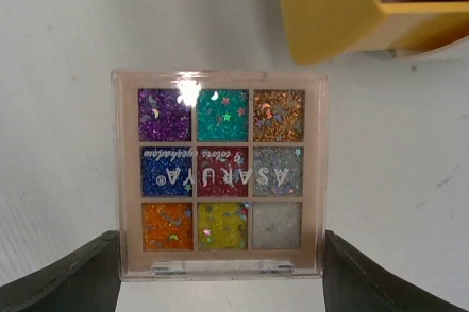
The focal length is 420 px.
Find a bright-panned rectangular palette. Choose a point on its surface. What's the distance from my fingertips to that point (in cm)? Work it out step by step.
Where the fingertips would meet: pixel (222, 241), depth ≈ 14.9 cm
Bright-panned rectangular palette: pixel (222, 149), depth ≈ 14.4 cm
Forward = object depth - fingertip depth = 14.4 - 14.9 = -0.5 cm
Right of the fingertips ≈ 0.0 cm
Down from the fingertips ≈ -3.3 cm
Straight-line distance = √(forward² + right² + down²) = √((-0.5)² + 0.0² + (-3.3)²) = 3.3 cm
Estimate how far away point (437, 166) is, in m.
0.381
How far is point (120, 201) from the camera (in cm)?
14.5
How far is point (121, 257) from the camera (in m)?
0.141
